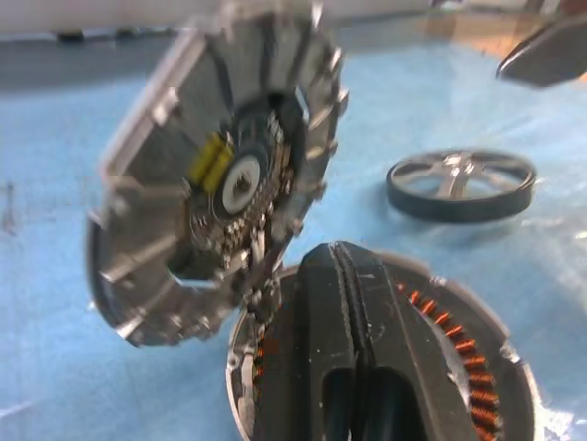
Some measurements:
The scene depth at the spoked rotor seen at (460, 183) is 20.5cm.
The real-world distance between the lid seen at (220, 175) and pixel (529, 233) is approximately 20.2cm.
Straight-line distance, pixel (515, 299) to the spoked rotor seen at (460, 183): 6.8cm.
